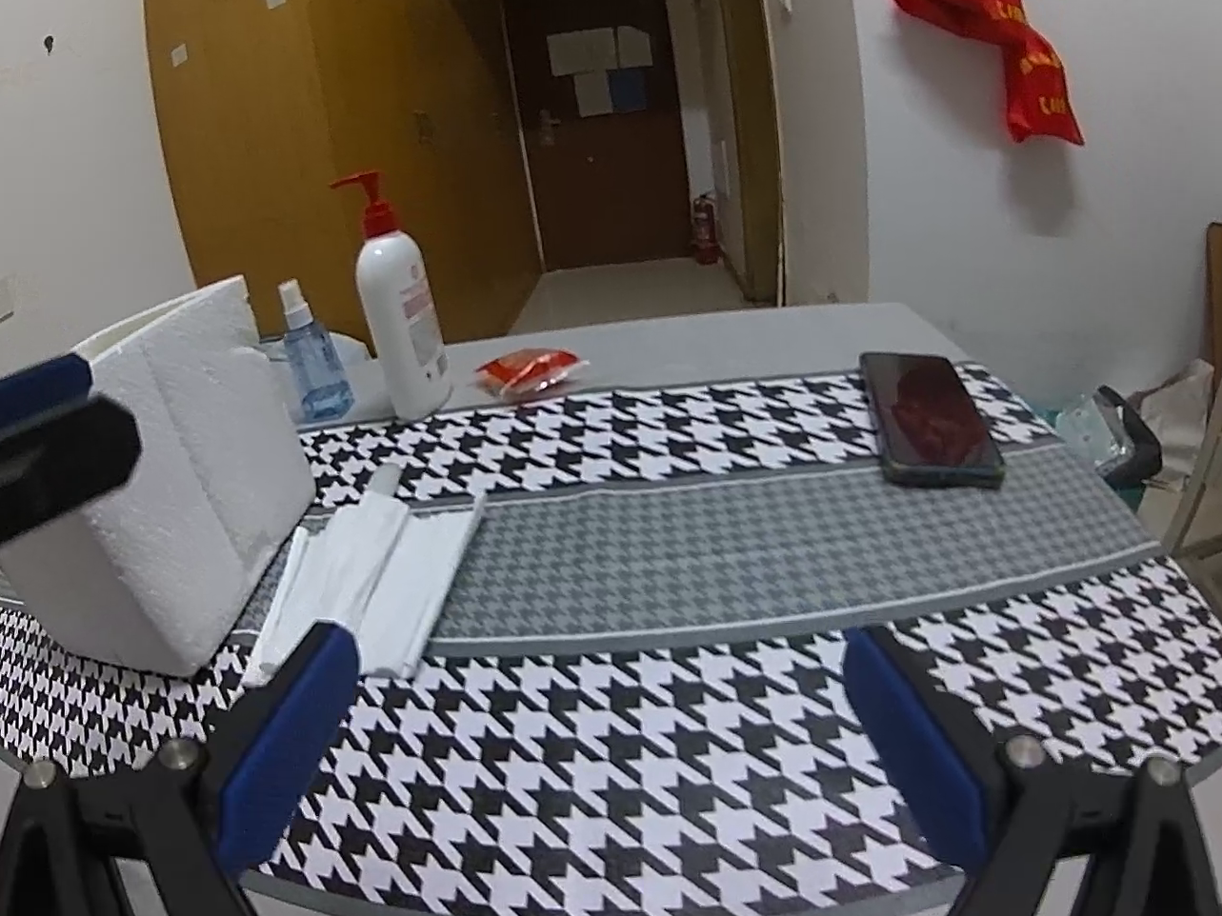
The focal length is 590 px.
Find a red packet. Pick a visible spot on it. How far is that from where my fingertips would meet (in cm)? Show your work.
Where the fingertips would meet: pixel (604, 620), depth ≈ 12.9 cm
Red packet: pixel (526, 370), depth ≈ 43.9 cm
Ahead = object depth − fingertip depth = 43.9 − 12.9 = 31.0 cm
Right of the fingertips ≈ -5.7 cm
Down from the fingertips ≈ -10.4 cm
Total distance = √(ahead² + right² + down²) = √(31.0² + (-5.7)² + (-10.4)²) = 33.2 cm
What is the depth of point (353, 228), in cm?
136.7
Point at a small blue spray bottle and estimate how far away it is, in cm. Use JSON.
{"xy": [311, 366], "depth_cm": 46.4}
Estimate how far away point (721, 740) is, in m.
0.19
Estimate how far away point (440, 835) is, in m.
0.17
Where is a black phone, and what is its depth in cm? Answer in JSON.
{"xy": [931, 418], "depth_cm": 32.8}
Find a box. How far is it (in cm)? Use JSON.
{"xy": [159, 480], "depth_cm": 22.3}
